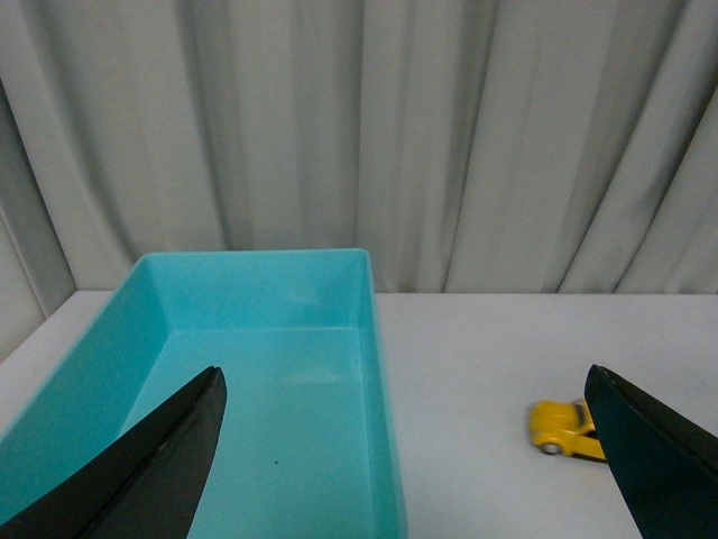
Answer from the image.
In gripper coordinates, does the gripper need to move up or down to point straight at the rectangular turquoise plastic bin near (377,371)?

down

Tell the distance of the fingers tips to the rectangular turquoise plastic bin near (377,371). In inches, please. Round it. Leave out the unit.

9

